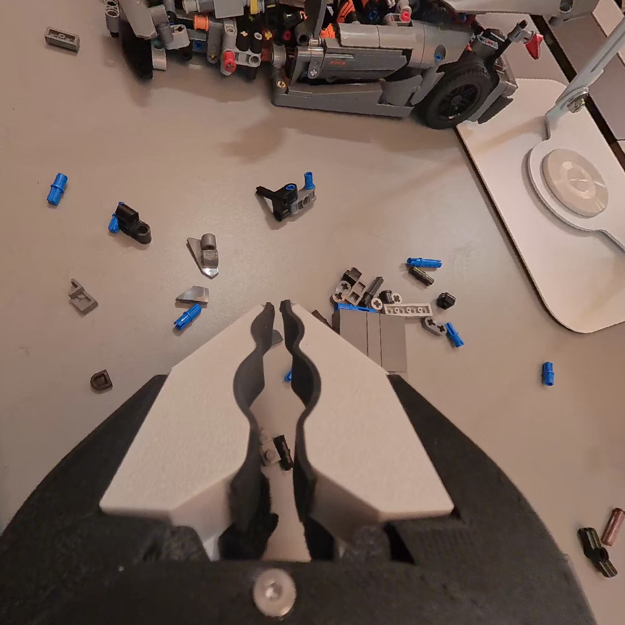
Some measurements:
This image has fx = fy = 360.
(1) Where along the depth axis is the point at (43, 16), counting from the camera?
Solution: Roughly 21.1 centimetres
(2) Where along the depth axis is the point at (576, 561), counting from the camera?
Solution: Roughly 20.5 centimetres
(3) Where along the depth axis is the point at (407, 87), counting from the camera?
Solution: Roughly 26.3 centimetres
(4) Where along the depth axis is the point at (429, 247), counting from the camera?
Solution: Roughly 25.3 centimetres
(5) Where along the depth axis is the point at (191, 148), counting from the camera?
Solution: Roughly 21.5 centimetres
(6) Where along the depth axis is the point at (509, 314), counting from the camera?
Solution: Roughly 25.6 centimetres
